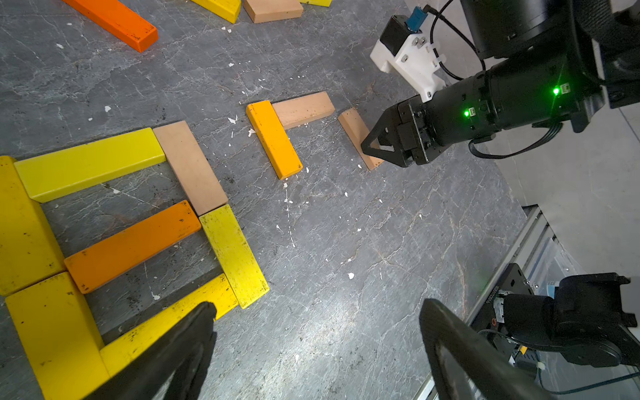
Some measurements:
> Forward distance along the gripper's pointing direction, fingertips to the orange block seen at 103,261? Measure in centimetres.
6.6 cm
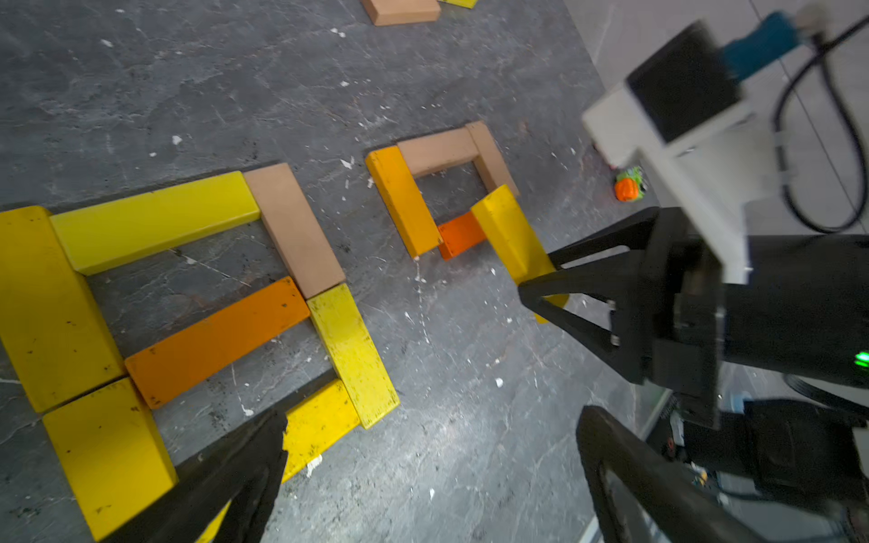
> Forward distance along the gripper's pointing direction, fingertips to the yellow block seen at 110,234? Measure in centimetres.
8.7 cm
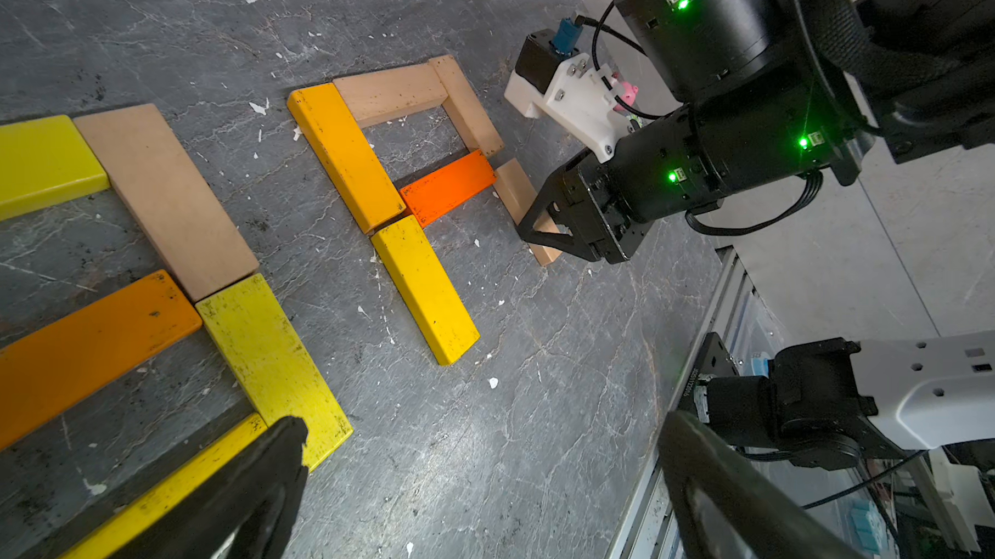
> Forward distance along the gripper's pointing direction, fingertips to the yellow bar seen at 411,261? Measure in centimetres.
14.0 cm
